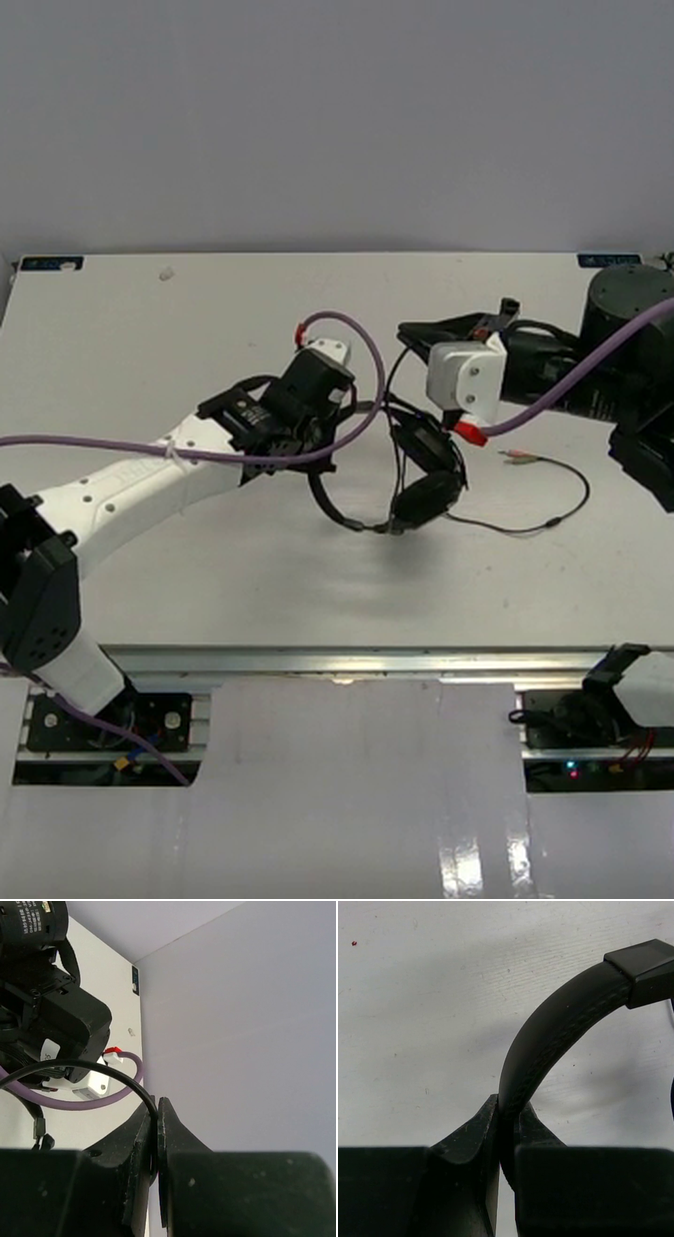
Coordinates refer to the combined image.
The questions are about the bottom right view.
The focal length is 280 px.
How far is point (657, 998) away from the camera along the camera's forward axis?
86mm

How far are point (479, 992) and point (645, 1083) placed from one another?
0.186 metres

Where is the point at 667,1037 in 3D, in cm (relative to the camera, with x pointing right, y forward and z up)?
(15.9, 26.1, 3.1)

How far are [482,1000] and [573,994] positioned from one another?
0.568 ft

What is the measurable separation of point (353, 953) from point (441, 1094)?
0.487 ft

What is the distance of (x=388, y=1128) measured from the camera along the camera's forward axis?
0.283 meters

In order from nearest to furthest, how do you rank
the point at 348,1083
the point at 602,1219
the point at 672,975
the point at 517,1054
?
1. the point at 602,1219
2. the point at 672,975
3. the point at 517,1054
4. the point at 348,1083

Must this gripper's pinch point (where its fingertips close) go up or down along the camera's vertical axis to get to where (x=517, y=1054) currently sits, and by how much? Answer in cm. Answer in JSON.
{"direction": "up", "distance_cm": 2.4}

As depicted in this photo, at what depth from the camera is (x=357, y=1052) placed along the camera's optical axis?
0.267 m

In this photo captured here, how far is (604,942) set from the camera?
0.244 metres

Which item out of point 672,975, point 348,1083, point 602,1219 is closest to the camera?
point 602,1219

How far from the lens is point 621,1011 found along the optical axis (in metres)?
0.257

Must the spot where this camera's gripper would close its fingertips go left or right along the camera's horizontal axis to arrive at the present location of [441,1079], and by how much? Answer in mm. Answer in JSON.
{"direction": "left", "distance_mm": 65}

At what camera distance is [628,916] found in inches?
9.43

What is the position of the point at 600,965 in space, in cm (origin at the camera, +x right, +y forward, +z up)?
(3.3, 9.4, 3.6)

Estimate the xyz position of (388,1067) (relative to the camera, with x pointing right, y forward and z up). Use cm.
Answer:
(-11.3, 27.0, 0.2)

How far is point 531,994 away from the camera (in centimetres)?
25.5

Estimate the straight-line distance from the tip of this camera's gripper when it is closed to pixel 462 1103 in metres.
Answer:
0.136

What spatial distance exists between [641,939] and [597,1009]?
0.681ft

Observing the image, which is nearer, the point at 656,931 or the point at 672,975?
the point at 672,975

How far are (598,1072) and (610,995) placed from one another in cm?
19.5

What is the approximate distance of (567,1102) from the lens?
0.276 metres

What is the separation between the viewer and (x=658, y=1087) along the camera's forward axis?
272mm

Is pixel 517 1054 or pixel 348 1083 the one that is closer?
pixel 517 1054

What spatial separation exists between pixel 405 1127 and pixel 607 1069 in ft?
0.693

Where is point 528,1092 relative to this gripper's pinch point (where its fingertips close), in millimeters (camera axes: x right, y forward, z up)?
(6, -46, 9)

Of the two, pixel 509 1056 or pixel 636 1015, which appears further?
pixel 636 1015
